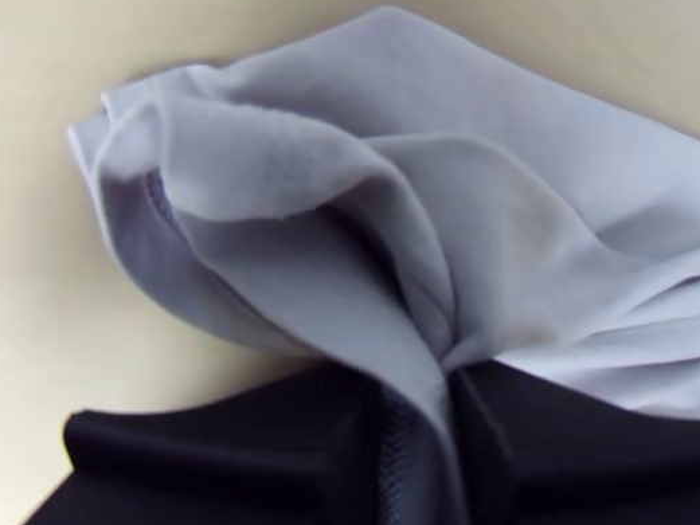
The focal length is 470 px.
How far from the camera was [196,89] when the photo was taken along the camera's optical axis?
11.1cm

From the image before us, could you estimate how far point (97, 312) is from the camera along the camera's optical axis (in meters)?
0.106

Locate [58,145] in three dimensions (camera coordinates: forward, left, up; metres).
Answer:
(0.100, 0.076, 0.028)

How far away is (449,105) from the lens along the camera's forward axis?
0.453 ft

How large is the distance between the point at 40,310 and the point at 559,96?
18.4cm

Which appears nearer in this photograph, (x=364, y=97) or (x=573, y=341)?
(x=364, y=97)

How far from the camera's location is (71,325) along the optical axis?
0.104 m

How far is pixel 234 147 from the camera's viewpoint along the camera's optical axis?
0.104 m

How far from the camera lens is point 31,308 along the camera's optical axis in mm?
99

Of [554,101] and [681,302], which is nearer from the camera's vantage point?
[554,101]

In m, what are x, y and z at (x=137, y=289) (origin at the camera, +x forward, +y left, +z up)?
(0.110, 0.055, -0.007)

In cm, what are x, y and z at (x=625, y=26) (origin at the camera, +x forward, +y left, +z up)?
(17.5, -13.1, 11.5)

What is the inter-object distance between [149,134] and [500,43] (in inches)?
4.76

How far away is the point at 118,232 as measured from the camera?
10.7 centimetres

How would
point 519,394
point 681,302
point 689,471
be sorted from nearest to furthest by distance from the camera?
1. point 689,471
2. point 519,394
3. point 681,302

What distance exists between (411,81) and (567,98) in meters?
0.068

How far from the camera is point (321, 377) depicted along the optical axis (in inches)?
3.45

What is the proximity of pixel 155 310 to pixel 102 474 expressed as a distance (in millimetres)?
74

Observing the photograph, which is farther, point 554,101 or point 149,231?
point 554,101

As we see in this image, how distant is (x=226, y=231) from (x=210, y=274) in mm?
13

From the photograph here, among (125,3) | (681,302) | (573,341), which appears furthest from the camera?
(681,302)

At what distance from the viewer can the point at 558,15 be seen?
6.18 inches

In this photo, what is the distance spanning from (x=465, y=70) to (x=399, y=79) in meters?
0.026
